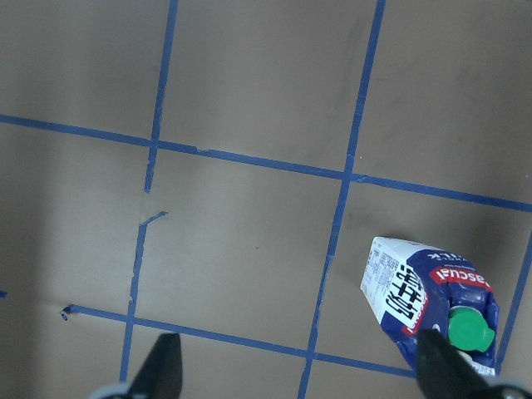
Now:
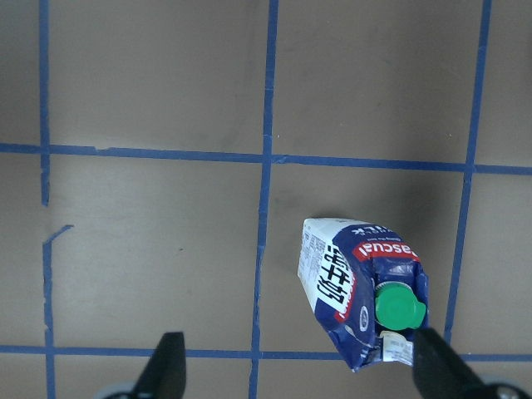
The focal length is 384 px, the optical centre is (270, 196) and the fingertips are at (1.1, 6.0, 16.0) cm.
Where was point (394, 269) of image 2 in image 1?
[468, 295]
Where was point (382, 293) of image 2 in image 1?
[455, 315]
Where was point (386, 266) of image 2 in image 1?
[460, 291]
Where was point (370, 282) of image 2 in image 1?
[446, 303]
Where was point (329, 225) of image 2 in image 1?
[402, 246]
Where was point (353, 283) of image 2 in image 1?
[425, 303]
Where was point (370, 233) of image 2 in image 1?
[446, 259]
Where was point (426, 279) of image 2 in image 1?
[496, 309]
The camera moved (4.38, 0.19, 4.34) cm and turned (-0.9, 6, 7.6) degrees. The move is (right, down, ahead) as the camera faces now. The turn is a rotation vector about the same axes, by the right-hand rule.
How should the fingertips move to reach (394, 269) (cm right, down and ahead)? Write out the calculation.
Match in image 1: (468, 295)
Lens distortion: small
Corrected for the turn = (468, 295) rotated by (0.9, -6, -7.6) degrees = (429, 261)
Shift in x = 429 - 394 = 35 px
Pixels from centre = 429 - 270 = 159 px
Depth = (focal length * move right - pixels from centre * move ahead) / shift = (384 * 4.38 - 159 * 4.34) / 35 = (1681.92 - 690.06) / 35 = 991.86 / 35 = 28.3 cm
Right of the camera = (x - centre x) * depth / focal length = (394 - 270) * 28.3 / 384 = 9.1 cm
Down from the camera = (y - centre y) * depth / focal length = (269 - 196) * 28.3 / 384 = 5.4 cm
Offset = (right, down, depth) - fingertips = (9.1, 5.4, 28.3) - (1.1, 6.0, 16.0) = (8.0, -0.6, 12.3) cm
Would closing now pinch that exact spot? no
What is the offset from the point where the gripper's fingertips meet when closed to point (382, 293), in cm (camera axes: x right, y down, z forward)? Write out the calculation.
Match in image 1: (455, 315)
Lens distortion: small
Corrected for the turn = (455, 315) rotated by (0.9, -6, -7.6) degrees = (420, 282)
Shift in x = 420 - 382 = 38 px
Pixels from centre = 420 - 270 = 150 px
Depth = (focal length * move right - pixels from centre * move ahead) / shift = (384 * 4.38 - 150 * 4.34) / 38 = (1681.92 - 651) / 38 = 1030.92 / 38 = 27.1 cm
Right of the camera = (x - centre x) * depth / focal length = (382 - 270) * 27.1 / 384 = 7.9 cm
Down from the camera = (y - centre y) * depth / focal length = (293 - 196) * 27.1 / 384 = 6.8 cm
Offset = (right, down, depth) - fingertips = (7.9, 6.8, 27.1) - (1.1, 6.0, 16.0) = (6.8, 0.8, 11.1) cm
Would closing now pinch that exact spot? no
